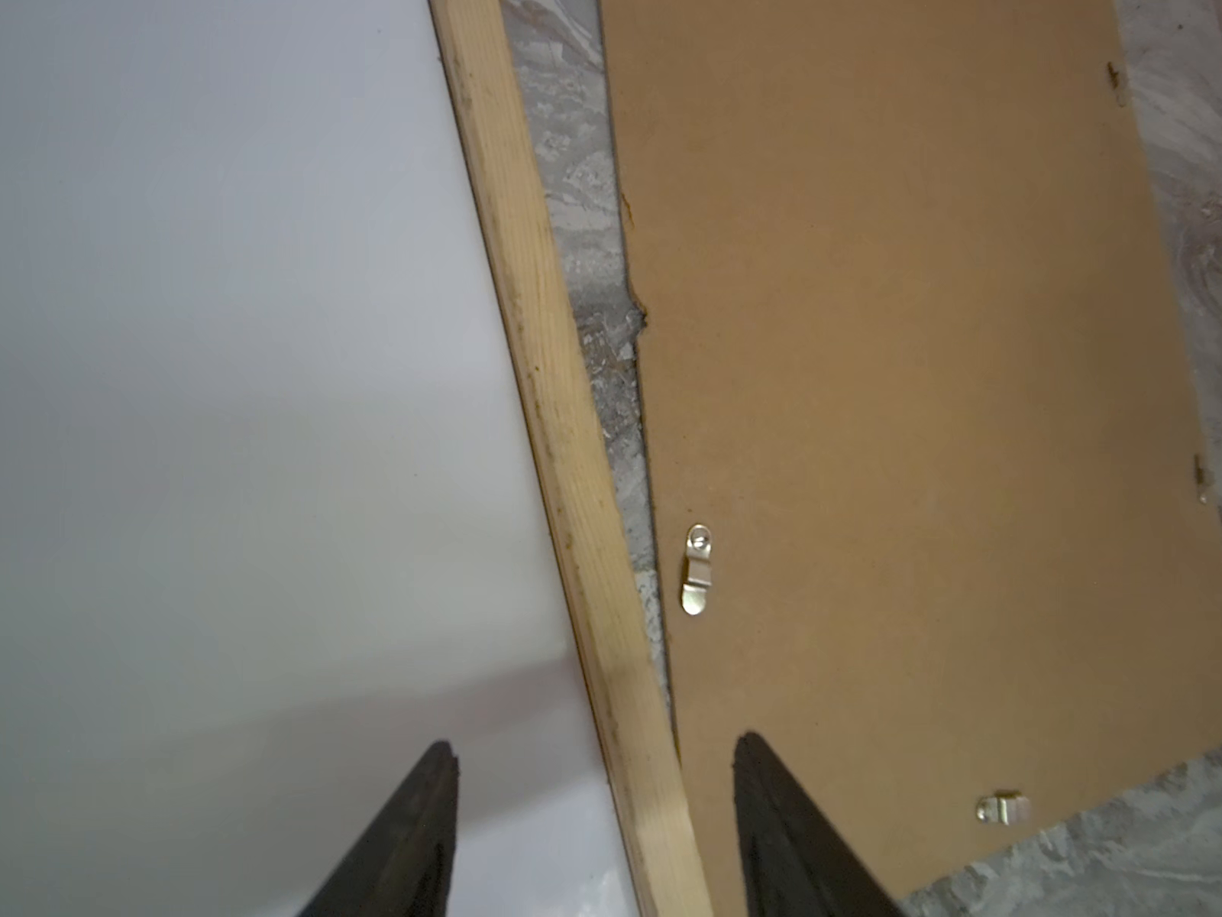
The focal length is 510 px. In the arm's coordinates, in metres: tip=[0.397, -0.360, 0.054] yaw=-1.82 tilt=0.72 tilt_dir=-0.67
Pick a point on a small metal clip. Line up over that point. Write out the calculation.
Small metal clip: at (698, 539)
Spot straight below the gripper: (537, 717)
Offset right in the image ≈ 0.047 m
Offset up in the image ≈ 0.042 m
Image right, in the arm's axes = (cos(yaw), sin(yaw)) = (cos(-1.82), sin(-1.82)) = (-0.247, -0.969)
Image up, in the arm's axes = (-sin(yaw), cos(yaw)) = (0.969, -0.247)
Move = offset right · image right + offset up · image up = 0.047 · (-0.247, -0.969) + 0.042 · (0.969, -0.247) = (0.029, -0.056) m
Goal = tip + move = (0.397, -0.360) + (0.029, -0.056) = (0.426, -0.416) m
Distance to move = √(0.029² + (-0.056)²) = 0.063 m
Lined up before moving (within 0.02 m)? 0.063 ≥ 0.02, so no
